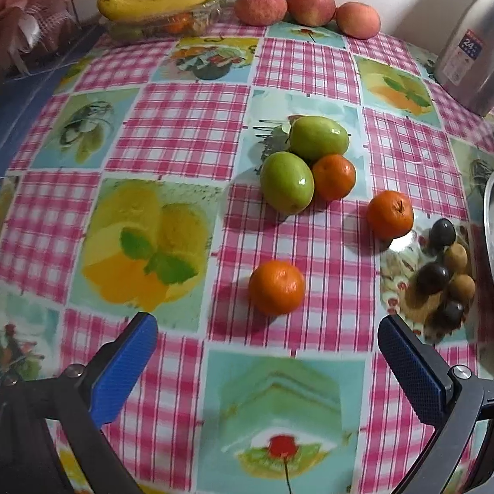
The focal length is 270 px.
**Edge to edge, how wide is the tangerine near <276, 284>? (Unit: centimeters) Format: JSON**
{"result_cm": 3.5}

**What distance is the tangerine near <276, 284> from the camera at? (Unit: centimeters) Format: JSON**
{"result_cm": 15.9}

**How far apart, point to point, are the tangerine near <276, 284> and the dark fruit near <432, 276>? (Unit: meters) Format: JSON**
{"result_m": 0.127}

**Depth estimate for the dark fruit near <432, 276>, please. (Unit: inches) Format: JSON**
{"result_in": 7.0}

